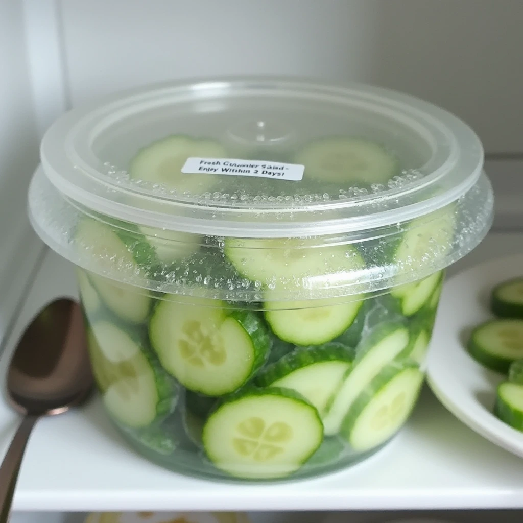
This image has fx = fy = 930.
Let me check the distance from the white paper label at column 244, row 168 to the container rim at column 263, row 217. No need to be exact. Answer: 4 cm
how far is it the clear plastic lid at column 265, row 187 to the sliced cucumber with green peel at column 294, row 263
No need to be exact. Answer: 4 cm
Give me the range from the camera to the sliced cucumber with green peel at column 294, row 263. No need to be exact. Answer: 31 cm
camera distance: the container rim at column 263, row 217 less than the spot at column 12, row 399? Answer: yes
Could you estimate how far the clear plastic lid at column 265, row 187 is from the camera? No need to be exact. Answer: 33 cm
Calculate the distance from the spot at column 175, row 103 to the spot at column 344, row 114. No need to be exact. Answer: 7 cm
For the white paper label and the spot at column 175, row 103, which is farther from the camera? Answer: the spot at column 175, row 103
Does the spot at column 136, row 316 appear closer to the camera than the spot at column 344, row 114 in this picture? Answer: yes
